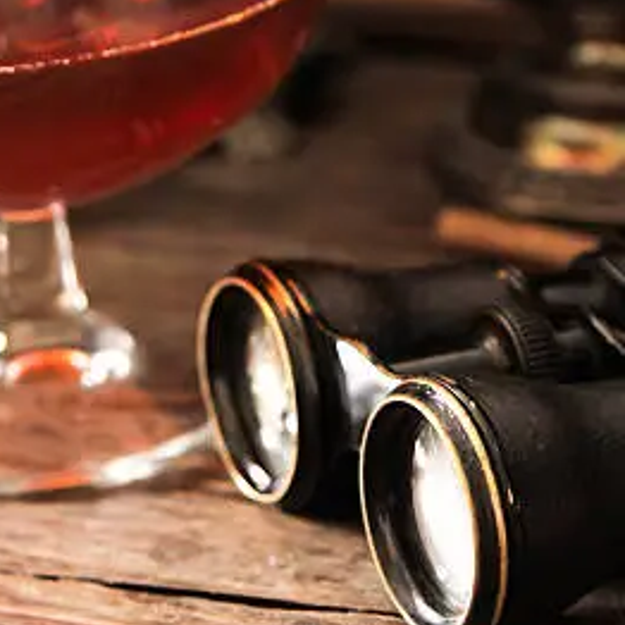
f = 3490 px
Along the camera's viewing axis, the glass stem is 55.4 centimetres out.
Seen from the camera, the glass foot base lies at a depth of 54.0 centimetres.
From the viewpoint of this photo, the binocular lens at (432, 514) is 46.7 centimetres away.
